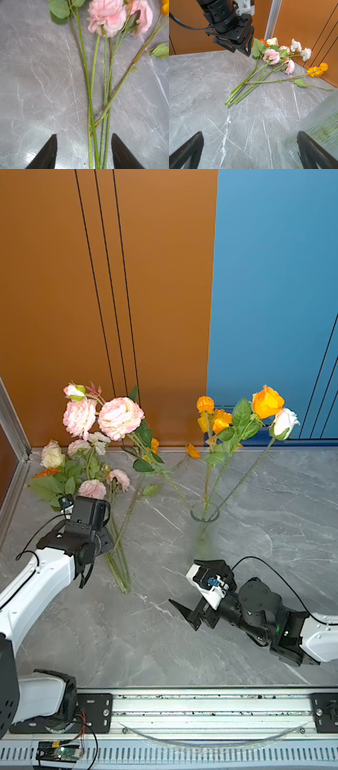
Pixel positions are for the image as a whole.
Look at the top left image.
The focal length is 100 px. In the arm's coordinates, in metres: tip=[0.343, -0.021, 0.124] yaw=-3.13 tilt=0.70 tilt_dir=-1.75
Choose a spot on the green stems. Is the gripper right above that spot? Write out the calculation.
Green stems: at (89, 90)
Going straight down, the gripper lands at: (75, 123)
Gap right in the picture ≈ 0.029 m
Gap up in the picture ≈ 0.064 m
Picture right, in the arm's axes = (cos(yaw), sin(yaw)) = (cos(-3.13), sin(-3.13)) = (-1.000, -0.012)
Picture up, in the arm's axes = (-sin(yaw), cos(yaw)) = (0.012, -1.000)
Move = gap right * picture right + gap up * picture up = 0.029 * (-1.000, -0.012) + 0.064 * (0.012, -1.000) = (-0.028, -0.064) m
Target = tip + move = (0.343, -0.021) + (-0.028, -0.064) = (0.315, -0.085) m
Distance to move = sqrt((-0.028)^2 + (-0.064)^2) = 0.070 m
Lined up (within 0.02 m)? 0.070 >= 0.02, so no
